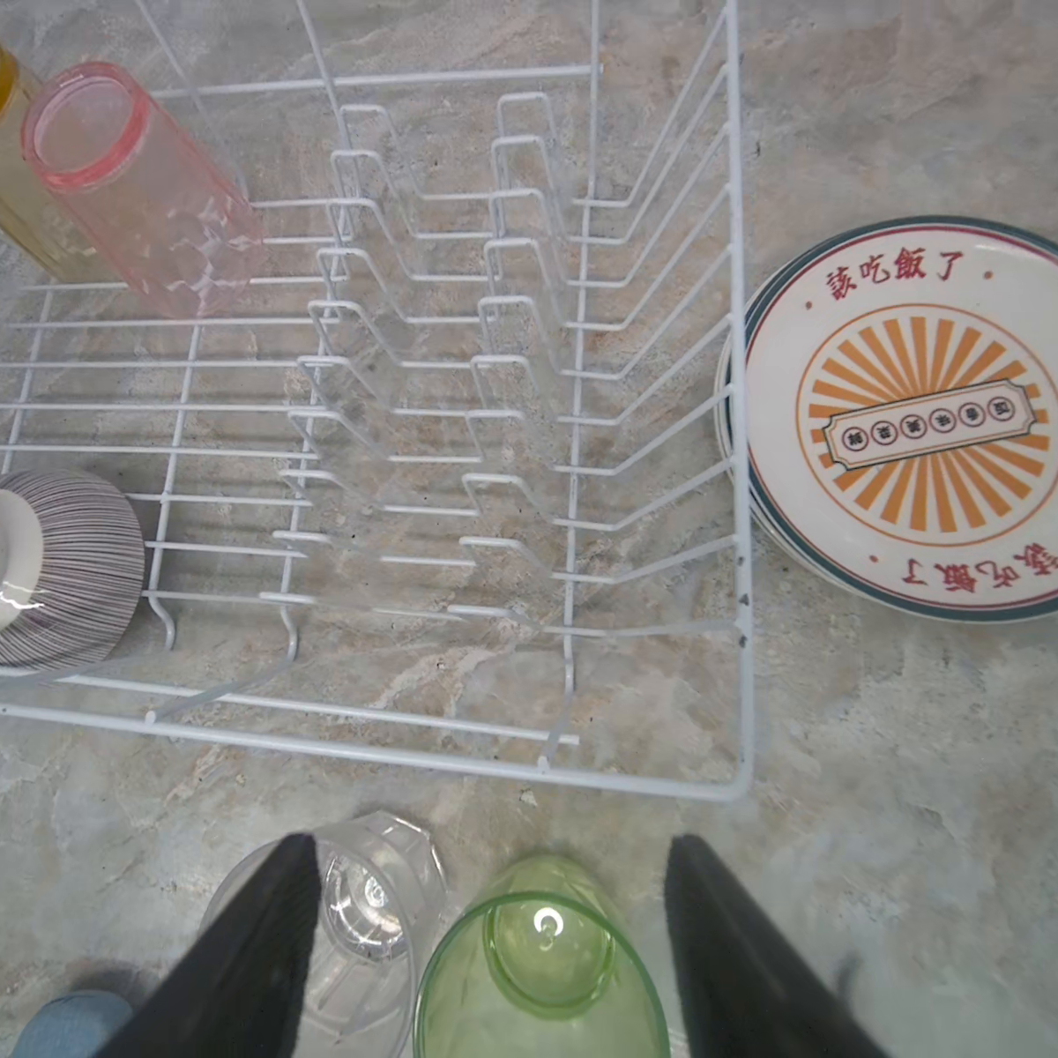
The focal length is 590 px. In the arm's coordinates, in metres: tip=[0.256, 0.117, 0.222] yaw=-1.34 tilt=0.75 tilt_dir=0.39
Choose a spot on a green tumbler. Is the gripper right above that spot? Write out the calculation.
Green tumbler: at (540, 962)
Going straight down, the gripper lands at: (548, 758)
Offset right in the image ≈ 0.001 m
Offset up in the image ≈ -0.055 m
Image right, in the arm's axes = (cos(yaw), sin(yaw)) = (cos(-1.34), sin(-1.34)) = (0.229, -0.973)
Image up, in the arm's axes = (-sin(yaw), cos(yaw)) = (0.973, 0.229)
Move = offset right * image right + offset up * image up = 0.001 * (0.229, -0.973) + (-0.055) * (0.973, 0.229) = (-0.053, -0.014) m
New position = tip + move = (0.256, 0.117) + (-0.053, -0.014) = (0.203, 0.103) m
Length of the move = sqrt((-0.053)^2 + (-0.014)^2) = 0.055 m
Lined up (within 0.02 m)? 0.055 >= 0.02, so no
